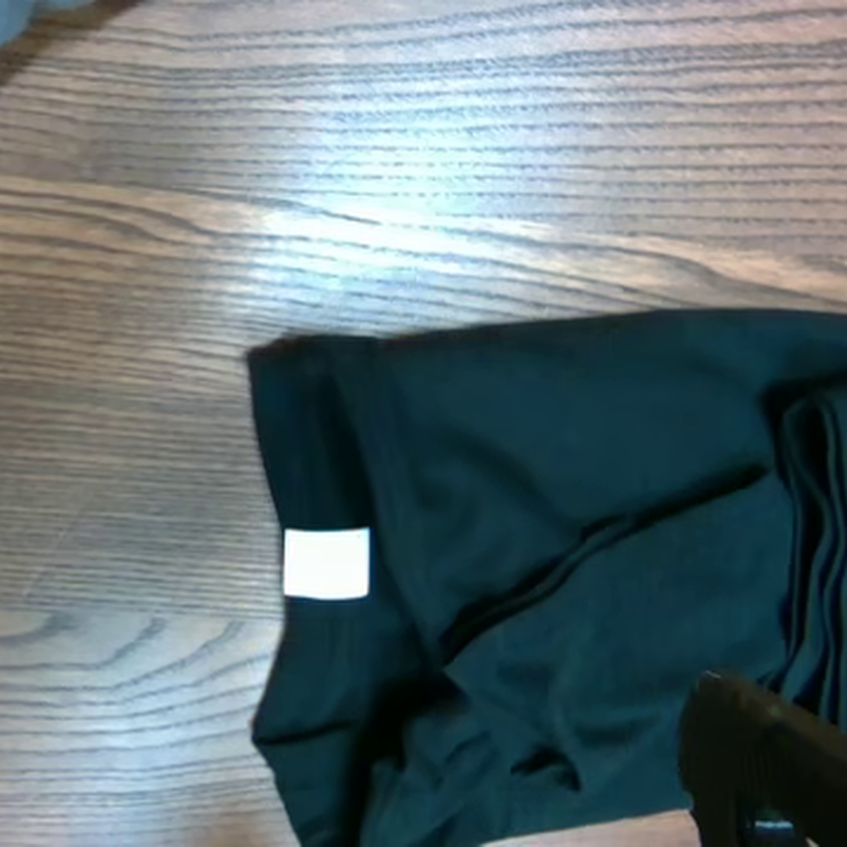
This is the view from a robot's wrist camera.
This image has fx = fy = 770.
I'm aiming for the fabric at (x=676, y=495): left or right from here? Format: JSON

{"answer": "right"}

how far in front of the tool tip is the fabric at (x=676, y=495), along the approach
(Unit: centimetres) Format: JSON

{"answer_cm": 19.1}

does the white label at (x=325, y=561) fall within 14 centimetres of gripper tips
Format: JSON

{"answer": false}

